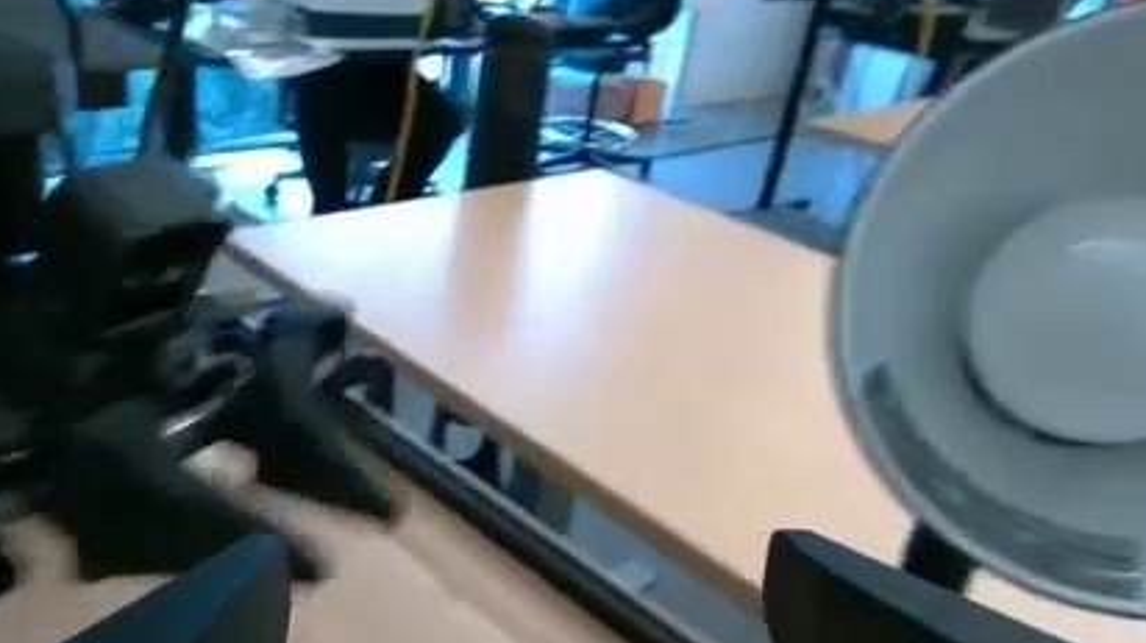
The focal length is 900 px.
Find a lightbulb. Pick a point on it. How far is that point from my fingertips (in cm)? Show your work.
Where the fingertips would meet: pixel (537, 567), depth ≈ 10.9 cm
Lightbulb: pixel (1116, 329), depth ≈ 19.6 cm
Forward = object depth - fingertip depth = 19.6 - 10.9 = 8.7 cm
Right of the fingertips ≈ 13.6 cm
Down from the fingertips ≈ -3.7 cm
Total distance = sqrt(forward^2 + right^2 + down^2) = sqrt(8.7^2 + 13.6^2 + (-3.7)^2) = 16.6 cm
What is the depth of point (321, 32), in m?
2.260
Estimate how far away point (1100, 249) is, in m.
0.198
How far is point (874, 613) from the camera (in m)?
0.083
